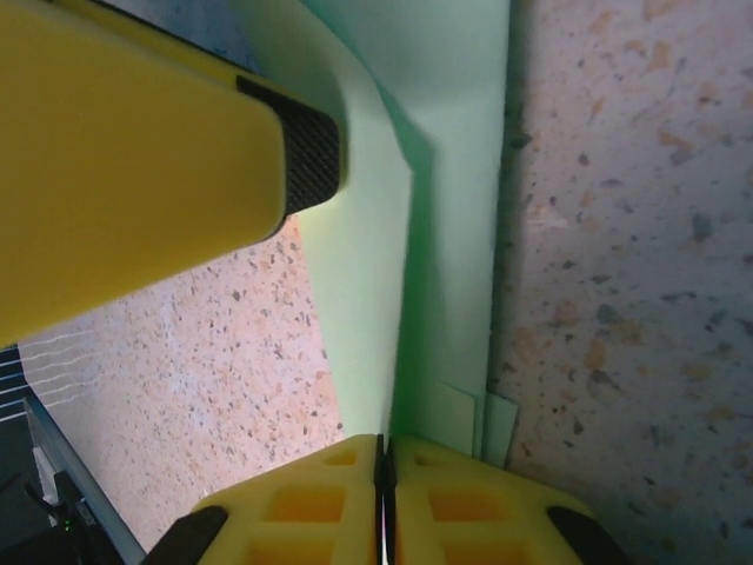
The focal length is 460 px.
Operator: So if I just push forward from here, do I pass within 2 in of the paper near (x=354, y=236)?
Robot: yes
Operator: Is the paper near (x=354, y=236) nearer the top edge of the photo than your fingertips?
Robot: yes
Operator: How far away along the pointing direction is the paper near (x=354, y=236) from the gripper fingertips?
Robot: 2.0 cm
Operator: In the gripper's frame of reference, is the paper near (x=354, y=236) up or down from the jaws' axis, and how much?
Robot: up 4.0 cm
